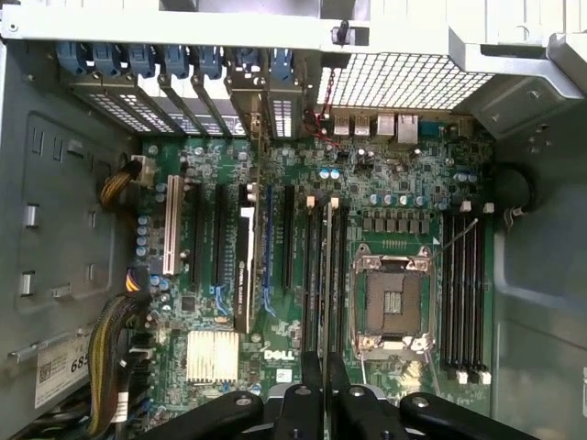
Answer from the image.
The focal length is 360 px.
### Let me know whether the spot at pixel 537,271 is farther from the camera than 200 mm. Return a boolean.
True

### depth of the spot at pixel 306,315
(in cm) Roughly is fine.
32 cm

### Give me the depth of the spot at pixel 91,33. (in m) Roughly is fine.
0.18 m

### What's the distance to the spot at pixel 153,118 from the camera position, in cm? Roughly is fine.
28 cm

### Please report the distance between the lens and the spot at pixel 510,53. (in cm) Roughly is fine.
20 cm

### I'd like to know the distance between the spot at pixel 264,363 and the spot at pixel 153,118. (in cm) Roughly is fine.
23 cm

